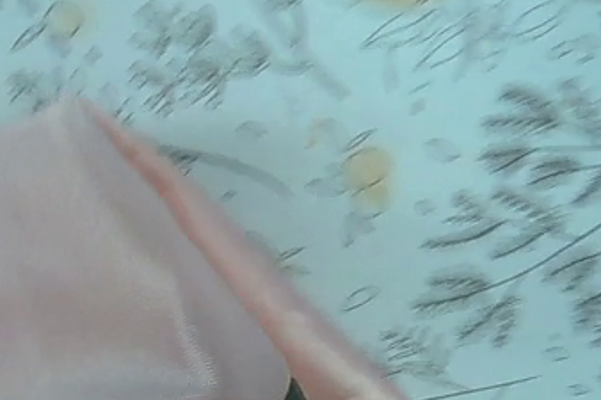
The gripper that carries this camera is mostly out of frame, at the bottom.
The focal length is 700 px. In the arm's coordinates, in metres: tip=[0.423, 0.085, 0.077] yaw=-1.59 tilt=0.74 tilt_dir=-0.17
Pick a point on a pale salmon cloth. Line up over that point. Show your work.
Pale salmon cloth: pixel (11, 313)
Where the gripper would land: (242, 340)
Error right in the image ≈ -0.063 m
Error up in the image ≈ 0.012 m
Image right, in the arm's axes = (cos(yaw), sin(yaw)) = (cos(-1.59), sin(-1.59)) = (-0.019, -1.000)
Image up, in the arm's axes = (-sin(yaw), cos(yaw)) = (1.000, -0.019)
Move = error right × image right + error up × image up = -0.063 × (-0.019, -1.000) + 0.012 × (1.000, -0.019) = (0.013, 0.063) m
Target = tip + move = (0.423, 0.085) + (0.013, 0.063) = (0.436, 0.148) m
Distance to move = √(0.013² + 0.063²) = 0.064 m
Lined up before the move (within 0.02 m)? 0.064 ≥ 0.02, so no
